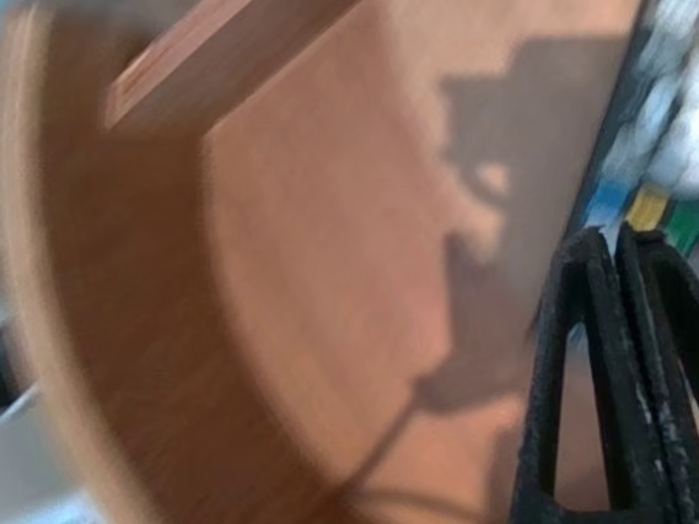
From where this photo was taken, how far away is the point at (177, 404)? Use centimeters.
34.5 cm.

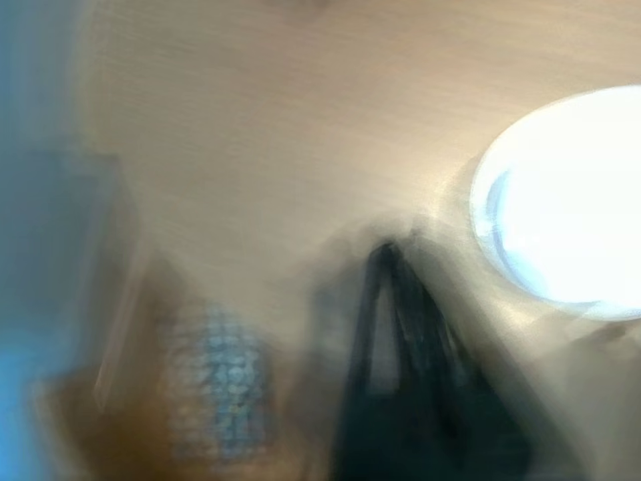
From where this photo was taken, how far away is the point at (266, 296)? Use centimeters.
27.7 cm.

